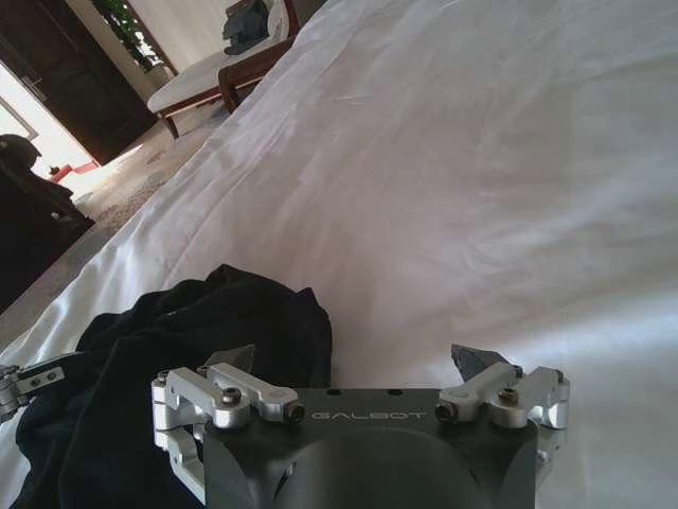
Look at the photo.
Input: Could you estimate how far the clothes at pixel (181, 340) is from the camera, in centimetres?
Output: 29.8
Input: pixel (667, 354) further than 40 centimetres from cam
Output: nope
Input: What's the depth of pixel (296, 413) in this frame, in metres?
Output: 0.120
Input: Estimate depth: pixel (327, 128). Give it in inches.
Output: 22.3
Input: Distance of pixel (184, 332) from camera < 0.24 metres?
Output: nope
